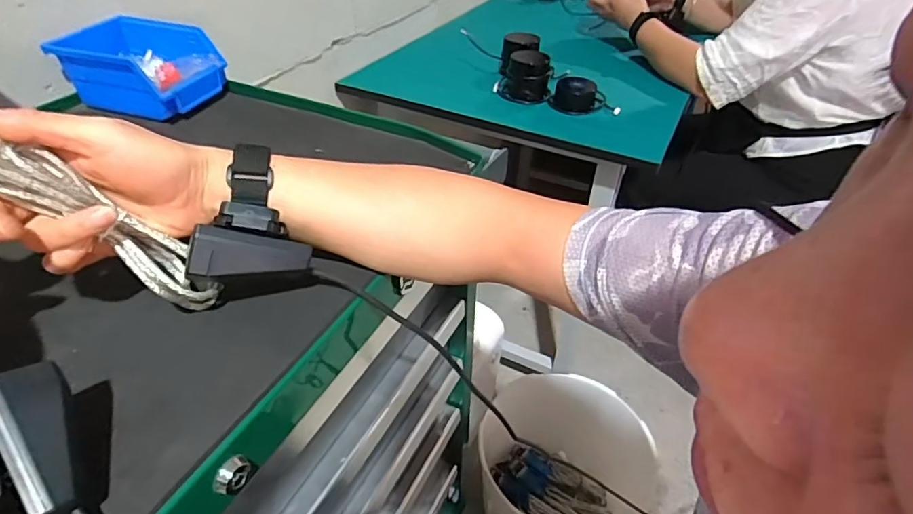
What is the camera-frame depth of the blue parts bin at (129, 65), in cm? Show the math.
Opposite edges: (41, 49), (226, 77)
Physical span across the view ≈ 21.2 cm
Span in the image = √((226 - 41)² + (77 - 49)²) = 187 px
Focal length ≈ 510 px
Depth = focal length × physical span / span in the image = 510 × 21.2 / 187 = 57.8 cm
